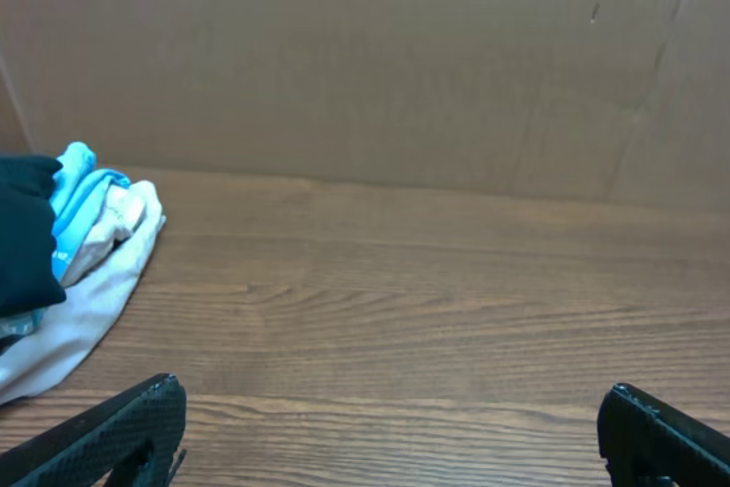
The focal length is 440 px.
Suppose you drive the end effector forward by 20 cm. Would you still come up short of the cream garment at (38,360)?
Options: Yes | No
No
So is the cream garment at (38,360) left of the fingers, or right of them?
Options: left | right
left
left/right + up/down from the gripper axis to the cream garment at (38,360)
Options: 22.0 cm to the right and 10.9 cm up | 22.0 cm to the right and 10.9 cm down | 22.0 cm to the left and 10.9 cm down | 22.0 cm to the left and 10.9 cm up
22.0 cm to the left and 10.9 cm down
